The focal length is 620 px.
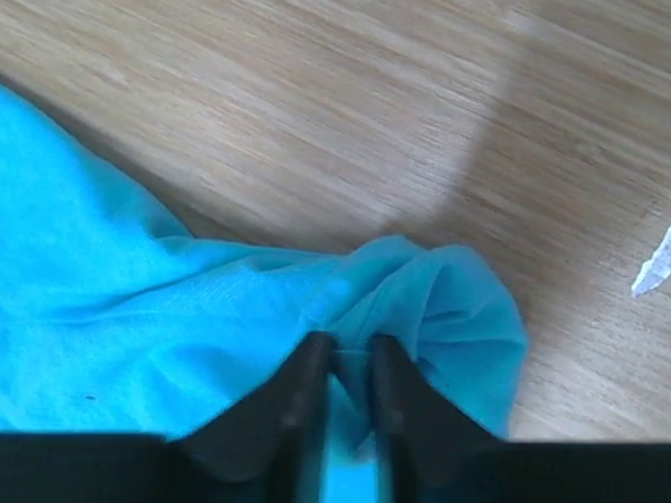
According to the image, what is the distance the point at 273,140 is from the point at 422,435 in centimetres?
12.4

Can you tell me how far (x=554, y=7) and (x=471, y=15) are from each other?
2.1cm

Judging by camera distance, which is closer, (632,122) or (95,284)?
(632,122)

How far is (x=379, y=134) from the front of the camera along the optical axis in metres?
0.177

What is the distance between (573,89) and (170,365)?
150 millimetres

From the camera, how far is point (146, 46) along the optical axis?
195 mm

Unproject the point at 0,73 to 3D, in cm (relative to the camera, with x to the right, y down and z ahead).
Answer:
(-11.3, -6.0, 21.5)

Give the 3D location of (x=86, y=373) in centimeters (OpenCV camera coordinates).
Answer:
(-8.7, 4.3, 21.9)

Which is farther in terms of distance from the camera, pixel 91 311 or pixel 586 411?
pixel 91 311

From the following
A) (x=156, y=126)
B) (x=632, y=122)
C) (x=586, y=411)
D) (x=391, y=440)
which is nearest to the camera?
(x=391, y=440)

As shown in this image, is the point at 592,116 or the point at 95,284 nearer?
the point at 592,116

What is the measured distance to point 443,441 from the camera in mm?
80

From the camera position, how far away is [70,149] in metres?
0.203

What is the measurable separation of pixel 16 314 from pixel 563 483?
0.230m

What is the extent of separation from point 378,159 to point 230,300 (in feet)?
0.205

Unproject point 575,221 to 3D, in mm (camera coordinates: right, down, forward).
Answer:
(65, -8, 165)

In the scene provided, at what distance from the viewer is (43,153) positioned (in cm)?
20.5

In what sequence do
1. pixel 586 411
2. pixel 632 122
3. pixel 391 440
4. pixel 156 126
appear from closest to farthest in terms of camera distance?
pixel 391 440 → pixel 632 122 → pixel 586 411 → pixel 156 126

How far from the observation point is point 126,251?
198mm

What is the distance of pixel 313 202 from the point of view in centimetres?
18.9

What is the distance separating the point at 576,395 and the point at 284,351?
89 mm

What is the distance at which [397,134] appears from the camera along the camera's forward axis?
17.6cm

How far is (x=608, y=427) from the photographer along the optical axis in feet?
0.577
